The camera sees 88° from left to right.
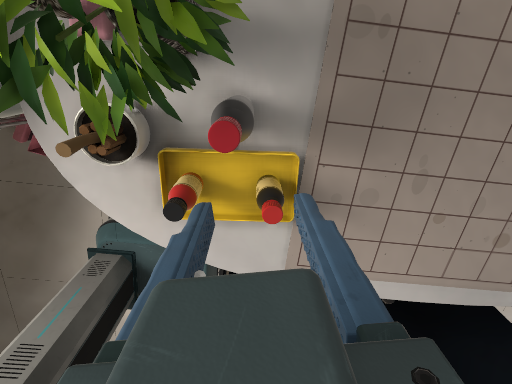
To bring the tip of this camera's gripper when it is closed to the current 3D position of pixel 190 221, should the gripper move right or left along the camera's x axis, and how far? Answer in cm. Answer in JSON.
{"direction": "left", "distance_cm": 3.4}

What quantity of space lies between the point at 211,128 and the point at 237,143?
2.5cm

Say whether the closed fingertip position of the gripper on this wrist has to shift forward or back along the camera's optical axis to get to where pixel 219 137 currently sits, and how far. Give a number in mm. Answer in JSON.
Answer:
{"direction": "forward", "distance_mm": 56}

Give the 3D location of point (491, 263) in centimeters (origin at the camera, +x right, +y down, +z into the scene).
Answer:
(49.6, 15.1, 55.9)

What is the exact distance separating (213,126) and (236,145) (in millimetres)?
25

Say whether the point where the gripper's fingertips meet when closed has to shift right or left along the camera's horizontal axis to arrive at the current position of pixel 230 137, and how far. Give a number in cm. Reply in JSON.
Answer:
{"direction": "left", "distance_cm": 2.0}

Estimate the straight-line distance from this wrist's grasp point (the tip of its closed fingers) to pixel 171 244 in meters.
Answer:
0.061

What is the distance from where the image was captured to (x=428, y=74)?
1.383 feet

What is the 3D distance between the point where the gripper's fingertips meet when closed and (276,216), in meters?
0.212

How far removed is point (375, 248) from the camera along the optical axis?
542 mm

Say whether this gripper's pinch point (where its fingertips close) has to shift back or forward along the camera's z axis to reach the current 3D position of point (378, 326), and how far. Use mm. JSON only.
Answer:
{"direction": "back", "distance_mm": 98}

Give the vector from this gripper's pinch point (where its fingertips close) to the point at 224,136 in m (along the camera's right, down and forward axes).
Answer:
(-0.025, -0.058, 0.056)

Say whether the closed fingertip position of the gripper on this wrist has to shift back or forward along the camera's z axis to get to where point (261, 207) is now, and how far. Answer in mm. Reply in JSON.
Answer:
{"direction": "forward", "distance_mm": 240}

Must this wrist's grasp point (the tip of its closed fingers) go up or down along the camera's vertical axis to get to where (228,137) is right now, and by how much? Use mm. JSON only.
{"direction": "up", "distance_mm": 57}

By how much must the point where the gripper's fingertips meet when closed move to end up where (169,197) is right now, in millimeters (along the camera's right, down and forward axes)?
(-131, -3, 237)

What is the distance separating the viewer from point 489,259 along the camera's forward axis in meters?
0.555

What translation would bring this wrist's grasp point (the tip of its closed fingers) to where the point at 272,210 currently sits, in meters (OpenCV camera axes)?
(0.025, 0.015, 0.205)

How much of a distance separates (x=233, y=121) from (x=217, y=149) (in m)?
0.028

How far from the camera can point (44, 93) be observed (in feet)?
0.542

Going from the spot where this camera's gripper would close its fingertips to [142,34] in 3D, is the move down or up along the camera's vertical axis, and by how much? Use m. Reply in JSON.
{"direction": "up", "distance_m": 0.132}
